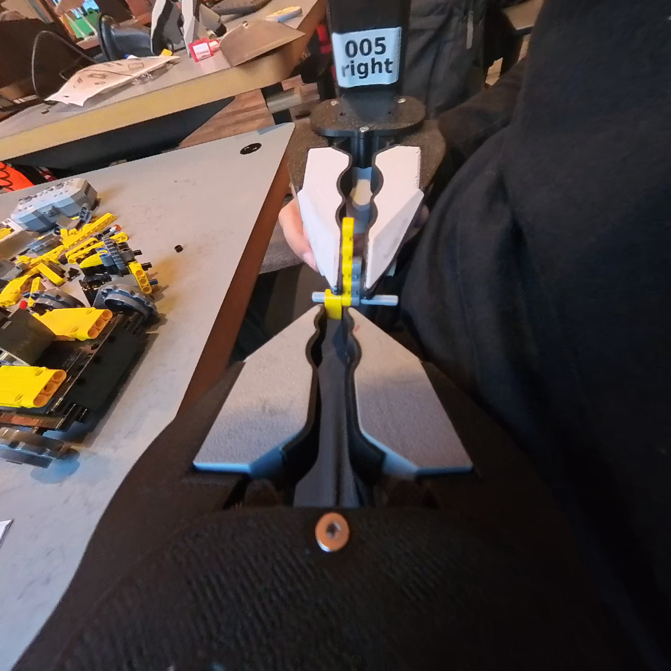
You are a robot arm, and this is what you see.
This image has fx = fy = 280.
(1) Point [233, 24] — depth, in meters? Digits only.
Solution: 0.741
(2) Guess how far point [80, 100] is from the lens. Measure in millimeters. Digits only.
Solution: 478
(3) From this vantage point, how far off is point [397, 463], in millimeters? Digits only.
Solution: 65
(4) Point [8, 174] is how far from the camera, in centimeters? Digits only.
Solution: 159.6
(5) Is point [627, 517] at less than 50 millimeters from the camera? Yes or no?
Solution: no
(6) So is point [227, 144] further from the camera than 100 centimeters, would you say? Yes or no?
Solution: no
